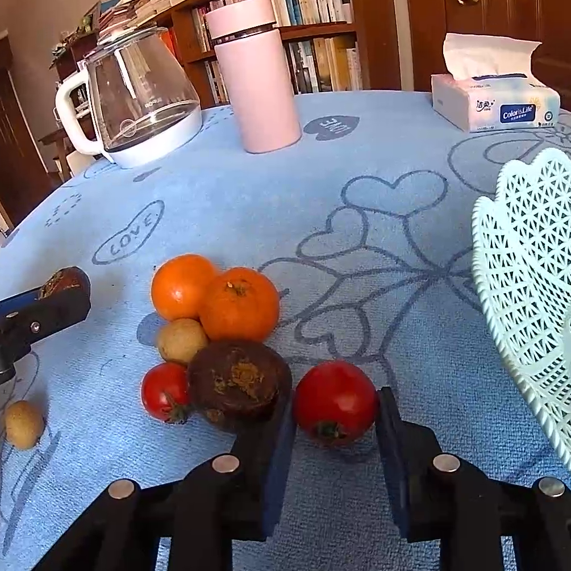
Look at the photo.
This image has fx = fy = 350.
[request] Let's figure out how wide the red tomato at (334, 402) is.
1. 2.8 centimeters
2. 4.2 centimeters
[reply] 1
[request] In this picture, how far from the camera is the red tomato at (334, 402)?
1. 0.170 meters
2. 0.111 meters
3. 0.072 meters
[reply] 2
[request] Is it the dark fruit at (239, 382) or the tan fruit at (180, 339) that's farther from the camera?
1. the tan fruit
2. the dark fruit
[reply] 1
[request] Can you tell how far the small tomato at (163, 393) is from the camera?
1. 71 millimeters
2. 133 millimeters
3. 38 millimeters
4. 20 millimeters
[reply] 2
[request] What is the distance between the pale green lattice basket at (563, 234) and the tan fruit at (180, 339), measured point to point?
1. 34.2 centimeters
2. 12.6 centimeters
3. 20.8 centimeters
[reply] 3
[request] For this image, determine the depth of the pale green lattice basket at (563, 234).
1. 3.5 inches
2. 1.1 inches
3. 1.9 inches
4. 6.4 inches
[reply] 4
